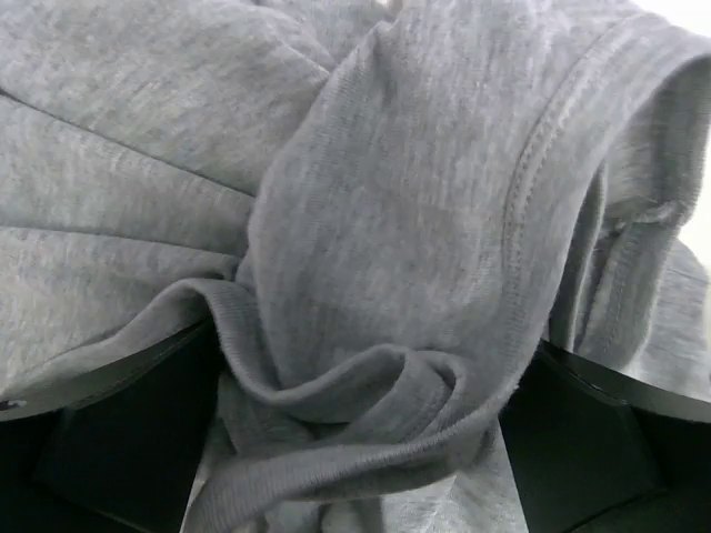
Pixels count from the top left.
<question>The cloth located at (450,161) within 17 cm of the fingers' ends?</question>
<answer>yes</answer>
